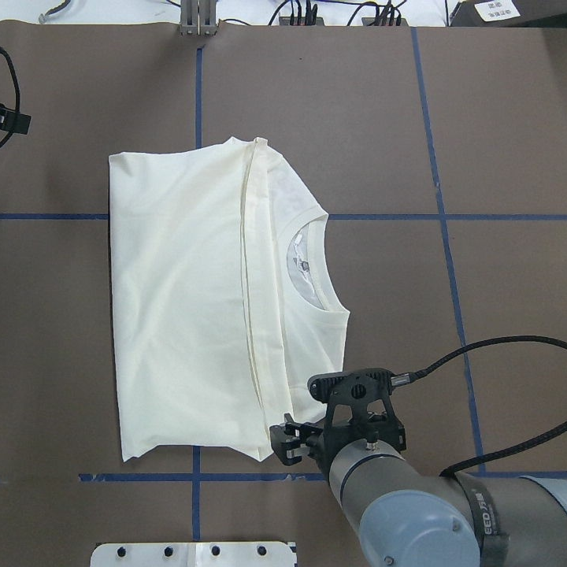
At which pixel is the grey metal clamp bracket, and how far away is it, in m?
(198, 17), 0.991 m
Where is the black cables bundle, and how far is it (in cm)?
(386, 13), 112.4 cm
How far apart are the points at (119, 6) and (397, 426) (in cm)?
103.9
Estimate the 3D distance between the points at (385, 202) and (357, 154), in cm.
9.9
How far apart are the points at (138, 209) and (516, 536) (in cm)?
65.0
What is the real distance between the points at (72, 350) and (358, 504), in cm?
49.6
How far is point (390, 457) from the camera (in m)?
0.495
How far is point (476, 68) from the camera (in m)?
1.014
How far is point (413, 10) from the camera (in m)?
1.202
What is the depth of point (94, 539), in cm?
72.5
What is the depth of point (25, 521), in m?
0.735
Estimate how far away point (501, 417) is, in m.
0.790
